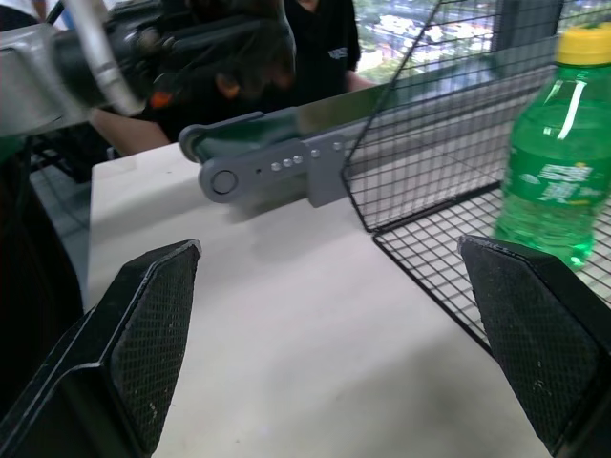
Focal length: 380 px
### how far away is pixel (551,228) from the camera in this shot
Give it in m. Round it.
Roughly 0.23 meters.

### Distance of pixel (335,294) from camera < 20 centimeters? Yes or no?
No.

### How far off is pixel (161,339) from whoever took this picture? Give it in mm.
Depth: 74 millimeters.

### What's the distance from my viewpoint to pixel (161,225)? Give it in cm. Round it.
The depth is 38 centimeters.

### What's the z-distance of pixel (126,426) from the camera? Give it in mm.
Roughly 61 millimeters.

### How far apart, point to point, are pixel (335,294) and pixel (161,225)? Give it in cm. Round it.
It's about 20 centimeters.

